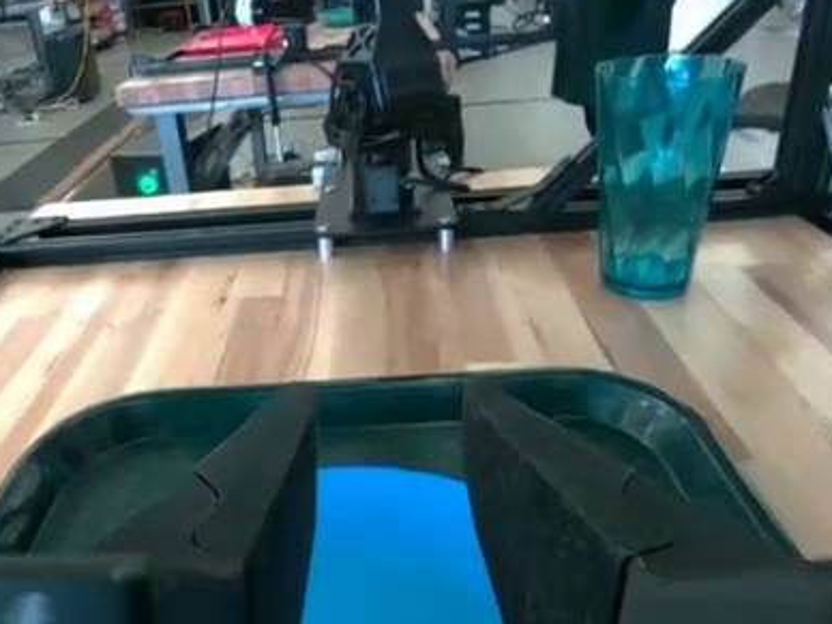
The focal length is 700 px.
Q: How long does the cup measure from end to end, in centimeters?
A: 16.8 cm
